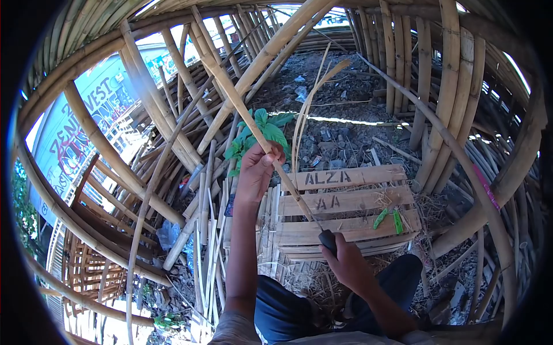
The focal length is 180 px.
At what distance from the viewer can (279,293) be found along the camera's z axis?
1.558 ft

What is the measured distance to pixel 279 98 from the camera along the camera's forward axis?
2178 millimetres

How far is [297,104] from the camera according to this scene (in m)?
1.954

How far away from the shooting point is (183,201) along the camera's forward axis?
4.651 feet

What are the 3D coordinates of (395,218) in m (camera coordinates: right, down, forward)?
(0.444, 0.192, 0.573)

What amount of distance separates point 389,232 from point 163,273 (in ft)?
4.902

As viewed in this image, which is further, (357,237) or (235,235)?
(357,237)

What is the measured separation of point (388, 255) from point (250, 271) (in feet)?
2.598

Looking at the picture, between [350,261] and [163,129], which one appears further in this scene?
[163,129]

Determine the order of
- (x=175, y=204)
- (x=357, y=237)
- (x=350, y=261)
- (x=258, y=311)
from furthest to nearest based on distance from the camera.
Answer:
1. (x=175, y=204)
2. (x=357, y=237)
3. (x=258, y=311)
4. (x=350, y=261)

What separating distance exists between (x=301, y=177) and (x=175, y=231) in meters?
1.033

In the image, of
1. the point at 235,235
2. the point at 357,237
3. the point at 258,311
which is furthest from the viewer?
the point at 357,237

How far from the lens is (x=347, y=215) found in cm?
95.1

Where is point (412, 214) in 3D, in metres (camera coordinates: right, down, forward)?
(0.526, 0.184, 0.563)

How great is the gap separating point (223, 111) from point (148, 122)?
2.066m

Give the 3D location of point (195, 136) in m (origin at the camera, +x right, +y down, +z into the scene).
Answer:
(-0.897, -0.334, 1.633)

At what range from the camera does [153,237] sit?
3.847ft

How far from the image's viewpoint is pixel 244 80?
29.98 inches

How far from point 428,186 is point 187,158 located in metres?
1.872

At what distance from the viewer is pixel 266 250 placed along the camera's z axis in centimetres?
98.9

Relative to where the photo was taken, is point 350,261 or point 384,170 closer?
point 350,261

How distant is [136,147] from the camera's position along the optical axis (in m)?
2.137

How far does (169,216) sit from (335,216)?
1209 millimetres
